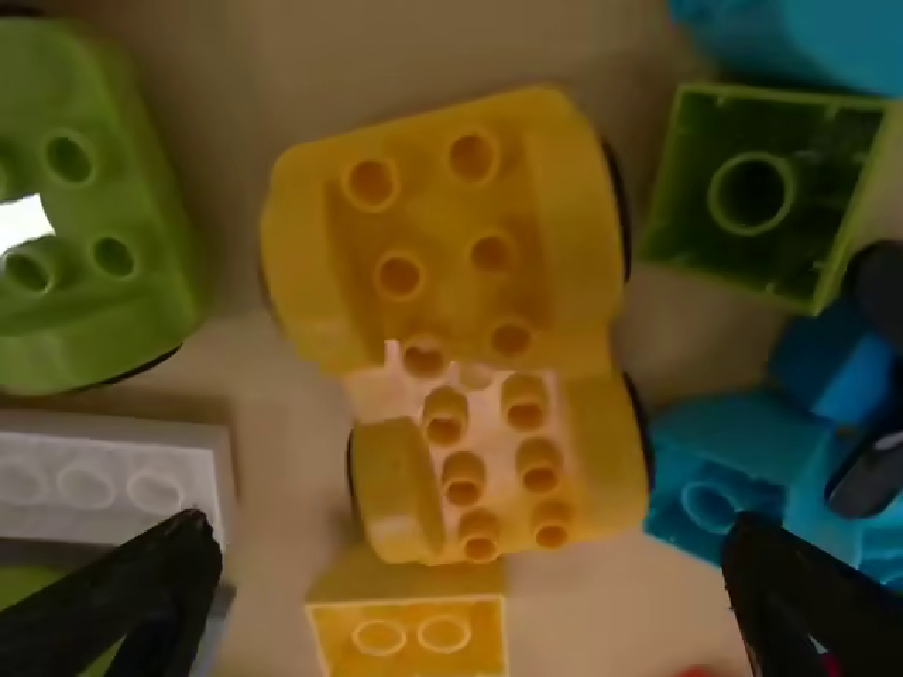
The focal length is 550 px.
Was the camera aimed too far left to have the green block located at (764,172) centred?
Yes
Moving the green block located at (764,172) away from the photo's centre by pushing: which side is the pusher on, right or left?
Left
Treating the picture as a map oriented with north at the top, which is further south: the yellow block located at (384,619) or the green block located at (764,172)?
The yellow block
